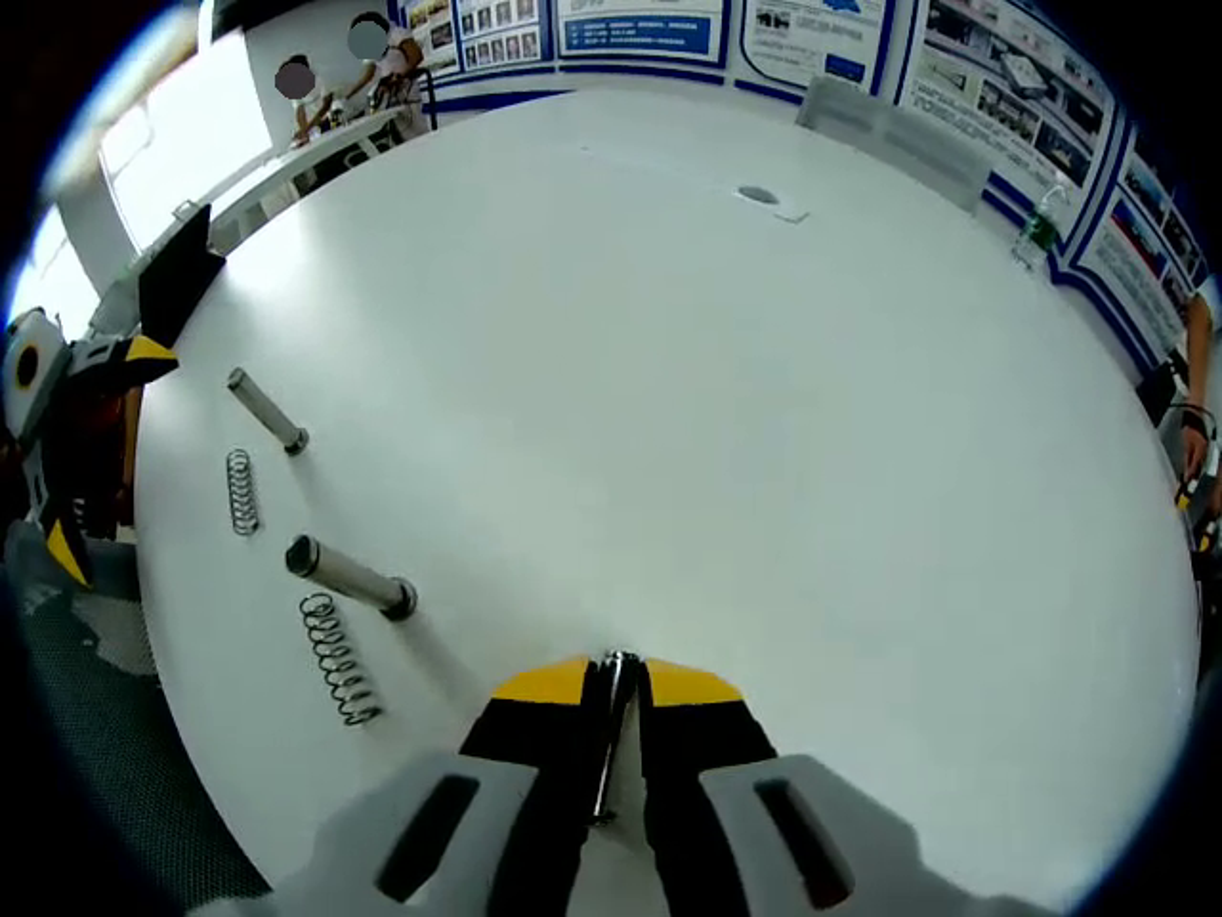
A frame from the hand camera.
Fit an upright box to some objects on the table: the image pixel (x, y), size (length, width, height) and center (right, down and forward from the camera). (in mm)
- metal cylindrical rod: [310, 558], [13, 12, 58], [-78, 39, 104] mm

